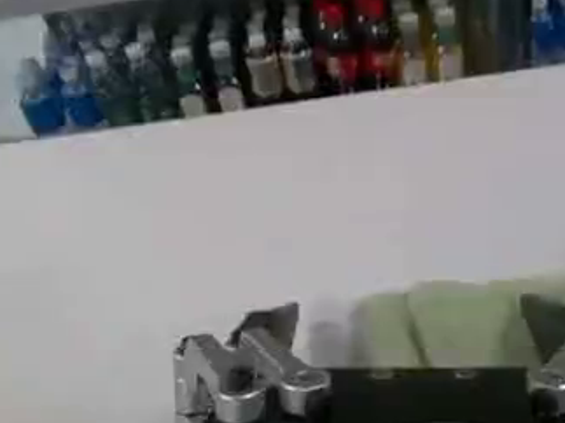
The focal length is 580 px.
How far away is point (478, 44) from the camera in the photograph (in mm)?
1030

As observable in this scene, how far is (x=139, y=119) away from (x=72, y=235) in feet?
2.963

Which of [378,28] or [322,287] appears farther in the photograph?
[378,28]

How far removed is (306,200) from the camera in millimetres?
305

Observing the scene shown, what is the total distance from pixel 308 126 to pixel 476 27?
2.590 feet

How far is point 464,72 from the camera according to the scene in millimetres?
1100

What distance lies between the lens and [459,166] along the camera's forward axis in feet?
0.988

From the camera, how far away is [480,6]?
988mm

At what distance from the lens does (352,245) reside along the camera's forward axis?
0.271m

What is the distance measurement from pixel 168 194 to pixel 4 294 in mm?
90

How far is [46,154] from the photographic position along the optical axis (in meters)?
0.401

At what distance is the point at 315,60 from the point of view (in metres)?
1.107

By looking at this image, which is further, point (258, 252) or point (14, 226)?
point (14, 226)

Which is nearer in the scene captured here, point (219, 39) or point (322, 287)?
point (322, 287)

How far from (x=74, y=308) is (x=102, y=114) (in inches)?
37.99

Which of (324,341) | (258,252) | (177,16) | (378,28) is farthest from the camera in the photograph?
(177,16)

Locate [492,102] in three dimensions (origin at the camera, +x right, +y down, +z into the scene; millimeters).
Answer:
(132, -69, 346)

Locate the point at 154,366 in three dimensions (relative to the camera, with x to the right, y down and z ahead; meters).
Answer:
(-0.048, 0.060, 0.241)

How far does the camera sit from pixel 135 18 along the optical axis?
126.2cm

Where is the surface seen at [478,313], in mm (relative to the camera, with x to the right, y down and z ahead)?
(78, 41, 224)

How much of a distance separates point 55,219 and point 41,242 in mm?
20

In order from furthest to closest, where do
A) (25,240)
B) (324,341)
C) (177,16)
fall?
(177,16)
(25,240)
(324,341)

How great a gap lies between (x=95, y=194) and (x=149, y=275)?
8.8 cm
